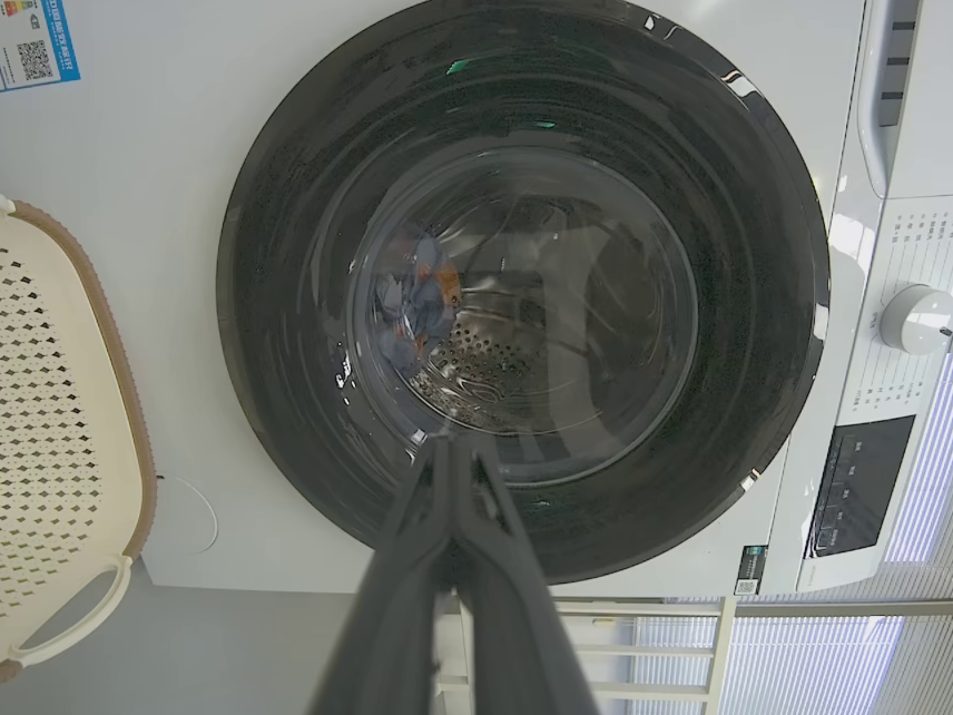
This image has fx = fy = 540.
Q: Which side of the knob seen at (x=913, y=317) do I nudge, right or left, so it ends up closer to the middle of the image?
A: right
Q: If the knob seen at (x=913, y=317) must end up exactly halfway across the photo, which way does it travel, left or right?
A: left
